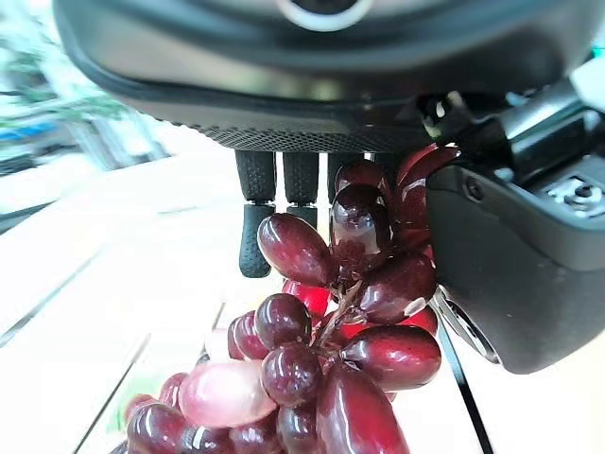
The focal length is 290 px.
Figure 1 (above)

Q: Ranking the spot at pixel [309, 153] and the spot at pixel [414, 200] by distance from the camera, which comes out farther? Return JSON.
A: {"answer": "spot at pixel [309, 153]"}
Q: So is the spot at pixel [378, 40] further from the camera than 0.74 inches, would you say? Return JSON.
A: {"answer": true}
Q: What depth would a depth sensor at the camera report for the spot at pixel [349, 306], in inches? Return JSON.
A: {"answer_in": 3.8}
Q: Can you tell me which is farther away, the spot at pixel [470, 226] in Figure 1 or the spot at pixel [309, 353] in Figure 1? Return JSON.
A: {"answer": "spot at pixel [309, 353] in Figure 1"}
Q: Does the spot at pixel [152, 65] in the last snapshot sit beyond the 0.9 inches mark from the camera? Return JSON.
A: {"answer": true}
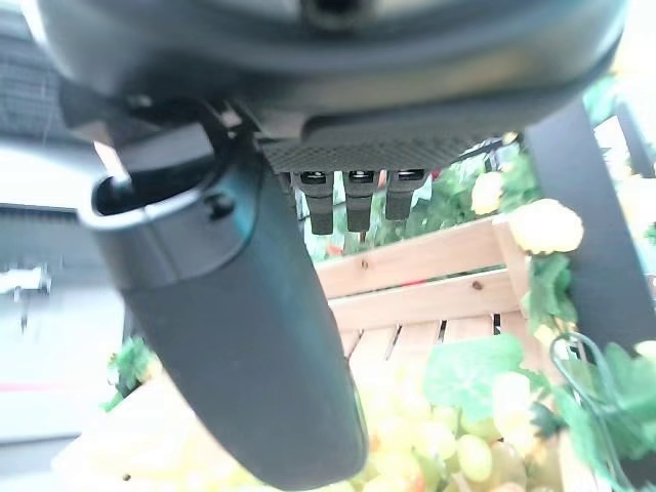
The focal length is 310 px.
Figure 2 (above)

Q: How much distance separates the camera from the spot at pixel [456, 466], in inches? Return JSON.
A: {"answer_in": 5.5}
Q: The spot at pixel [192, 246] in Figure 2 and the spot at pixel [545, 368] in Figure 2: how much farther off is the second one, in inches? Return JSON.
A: {"answer_in": 4.1}
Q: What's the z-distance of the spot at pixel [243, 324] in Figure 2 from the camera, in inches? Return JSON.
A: {"answer_in": 2.4}
